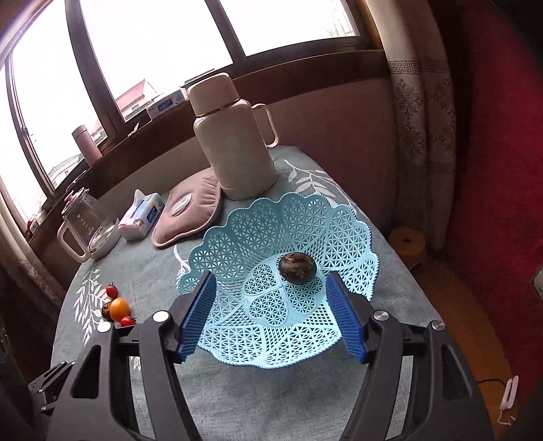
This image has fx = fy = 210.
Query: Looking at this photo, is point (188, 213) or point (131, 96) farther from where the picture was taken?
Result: Point (131, 96)
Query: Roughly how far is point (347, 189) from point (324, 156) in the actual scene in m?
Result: 0.189m
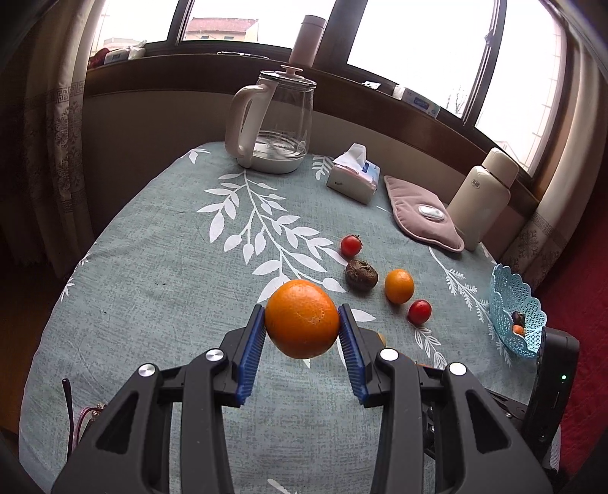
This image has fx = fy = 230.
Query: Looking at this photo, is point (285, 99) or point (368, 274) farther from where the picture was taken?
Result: Point (285, 99)
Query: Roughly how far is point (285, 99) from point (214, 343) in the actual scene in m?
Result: 0.396m
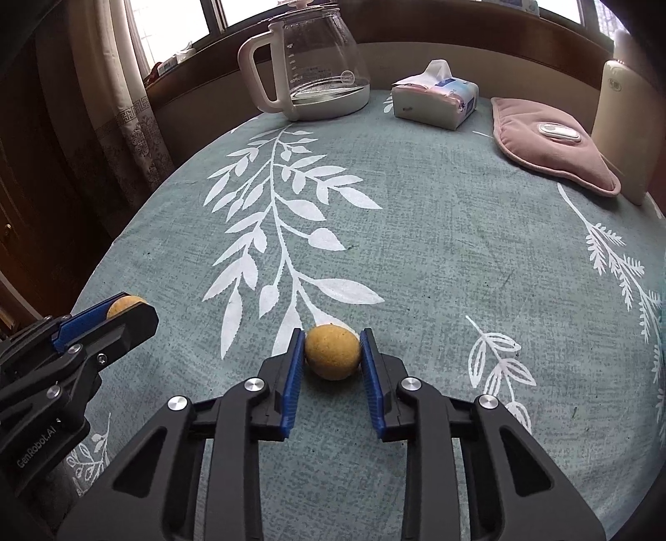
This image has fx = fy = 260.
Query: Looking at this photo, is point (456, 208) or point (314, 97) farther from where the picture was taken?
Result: Point (314, 97)
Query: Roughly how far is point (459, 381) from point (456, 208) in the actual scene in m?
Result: 0.128m
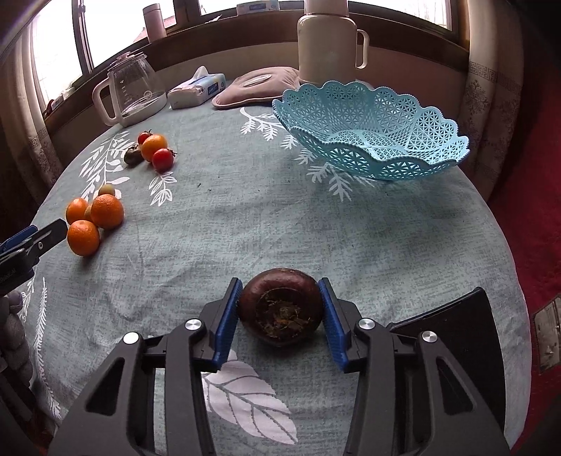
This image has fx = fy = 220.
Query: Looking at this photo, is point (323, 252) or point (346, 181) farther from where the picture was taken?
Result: Point (346, 181)
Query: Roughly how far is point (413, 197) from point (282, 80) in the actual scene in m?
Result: 0.314m
